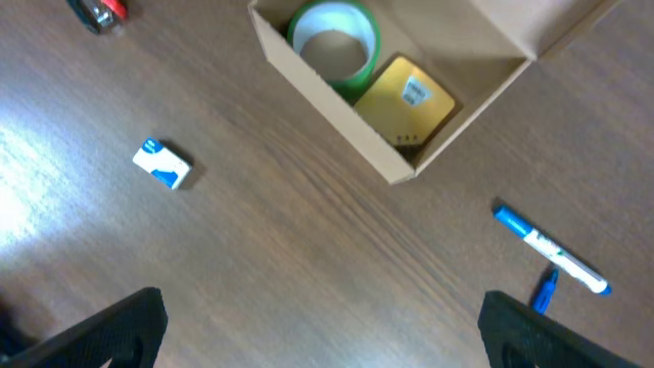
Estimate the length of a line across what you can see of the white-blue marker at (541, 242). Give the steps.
Real size: about 14.2 cm
Edges: (496, 209), (609, 293)
Size in the image = sqrt((609 - 496)^2 + (293 - 209)^2) = 141 px
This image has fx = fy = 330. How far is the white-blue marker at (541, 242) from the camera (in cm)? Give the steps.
Distance = focal length * real size / size in the image = 330 * 14.2 / 141 = 33.2 cm
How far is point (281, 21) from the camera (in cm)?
31.8
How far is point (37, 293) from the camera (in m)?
0.35
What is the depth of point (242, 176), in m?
0.36
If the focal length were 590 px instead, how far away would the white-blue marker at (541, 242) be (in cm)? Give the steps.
Distance = focal length * real size / size in the image = 590 * 14.2 / 141 = 59.4 cm
